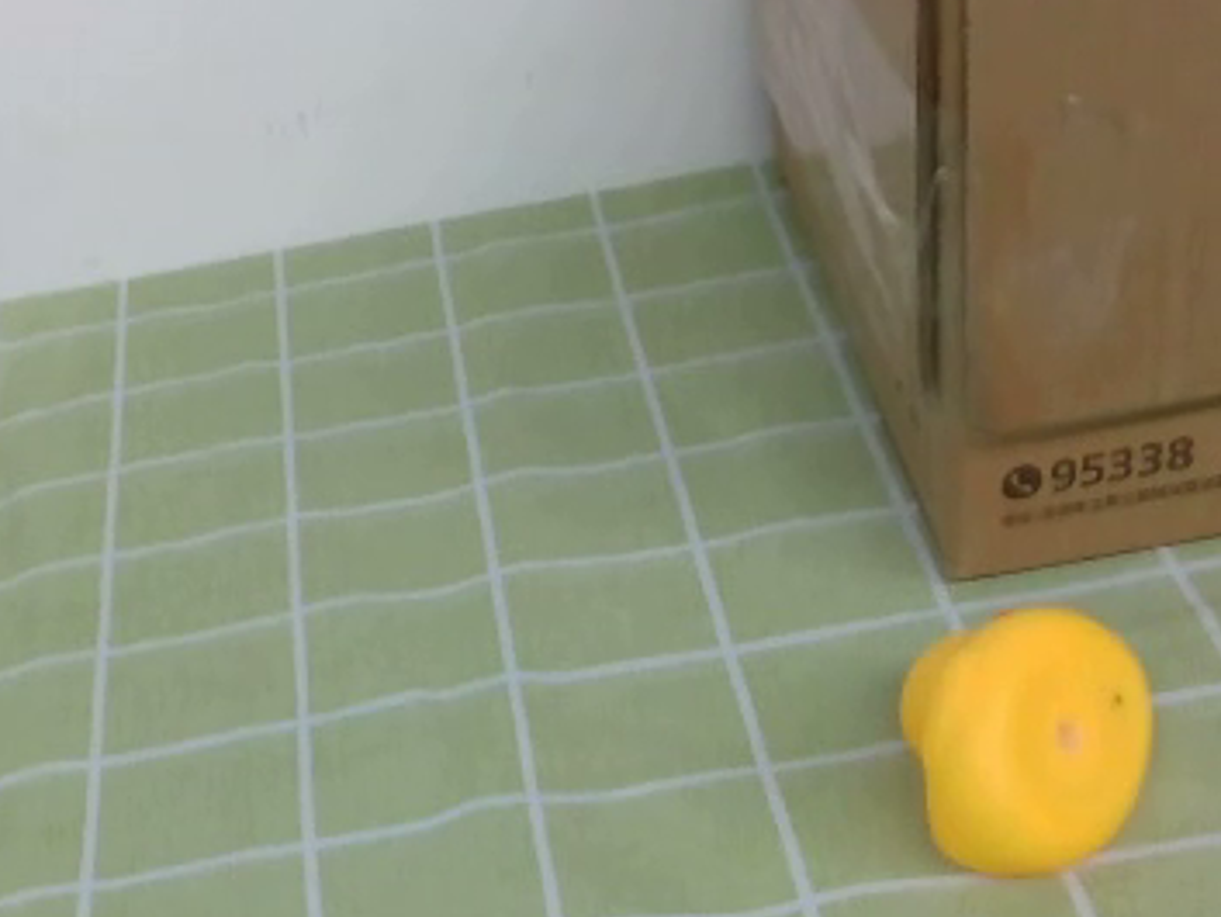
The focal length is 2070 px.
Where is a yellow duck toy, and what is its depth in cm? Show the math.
Location: (1025, 738)
Opposite edges: (1003, 615), (1067, 870)
Size in the image = sqrt((1067 - 1003)^2 + (870 - 615)^2) = 263 px
Actual size ≈ 4.9 cm
Distance from the camera = focal length * actual size / size in the image = 2070 * 4.9 / 263 = 38.6 cm
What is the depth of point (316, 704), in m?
0.467
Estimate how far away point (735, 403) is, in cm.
52.3
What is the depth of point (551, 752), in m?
0.440
